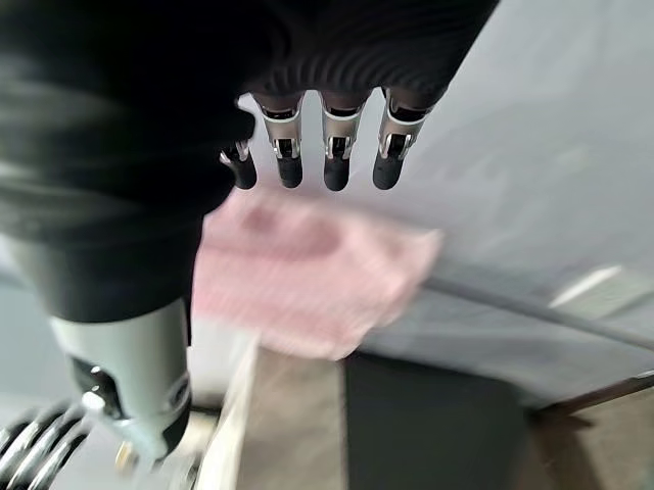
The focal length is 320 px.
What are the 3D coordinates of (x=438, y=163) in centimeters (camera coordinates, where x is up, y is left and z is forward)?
(9.8, -13.0, 32.8)

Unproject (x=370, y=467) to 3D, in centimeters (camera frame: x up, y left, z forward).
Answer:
(-28.8, -8.3, 44.8)

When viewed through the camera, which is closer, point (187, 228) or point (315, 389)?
point (187, 228)

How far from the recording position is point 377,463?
455mm

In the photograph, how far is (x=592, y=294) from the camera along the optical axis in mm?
438

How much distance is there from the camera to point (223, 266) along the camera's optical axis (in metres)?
0.400

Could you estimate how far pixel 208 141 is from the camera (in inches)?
2.44

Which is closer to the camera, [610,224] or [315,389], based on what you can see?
[610,224]

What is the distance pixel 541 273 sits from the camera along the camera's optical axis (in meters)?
0.423

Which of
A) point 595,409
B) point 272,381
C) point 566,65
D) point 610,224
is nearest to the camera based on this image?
point 566,65

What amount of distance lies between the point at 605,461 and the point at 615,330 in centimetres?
38.7

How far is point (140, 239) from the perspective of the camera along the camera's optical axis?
0.199 ft

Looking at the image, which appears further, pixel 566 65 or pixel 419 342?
pixel 419 342

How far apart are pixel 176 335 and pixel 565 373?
755 millimetres

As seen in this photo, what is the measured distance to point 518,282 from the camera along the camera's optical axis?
44.3cm

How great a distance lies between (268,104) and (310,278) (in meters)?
0.289

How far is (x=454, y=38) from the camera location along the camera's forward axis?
7.3 centimetres

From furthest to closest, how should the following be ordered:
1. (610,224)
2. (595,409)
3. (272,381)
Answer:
(595,409)
(272,381)
(610,224)

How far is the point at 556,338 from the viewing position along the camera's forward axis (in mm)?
526

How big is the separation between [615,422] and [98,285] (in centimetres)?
96.3

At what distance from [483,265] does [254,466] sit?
389 mm

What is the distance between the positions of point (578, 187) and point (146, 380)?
0.412m

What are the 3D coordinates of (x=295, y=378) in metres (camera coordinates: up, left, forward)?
(-0.180, 0.023, 0.490)
